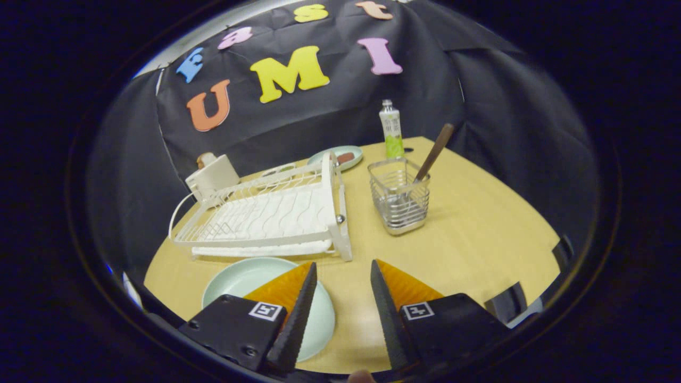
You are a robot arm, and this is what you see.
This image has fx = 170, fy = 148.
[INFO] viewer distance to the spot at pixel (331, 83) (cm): 63.0
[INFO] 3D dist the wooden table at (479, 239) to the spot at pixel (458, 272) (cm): 7.5
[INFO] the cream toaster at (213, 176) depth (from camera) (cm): 48.6
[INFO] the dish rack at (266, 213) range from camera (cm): 38.4
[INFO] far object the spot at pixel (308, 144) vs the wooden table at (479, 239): spot at pixel (308, 144)
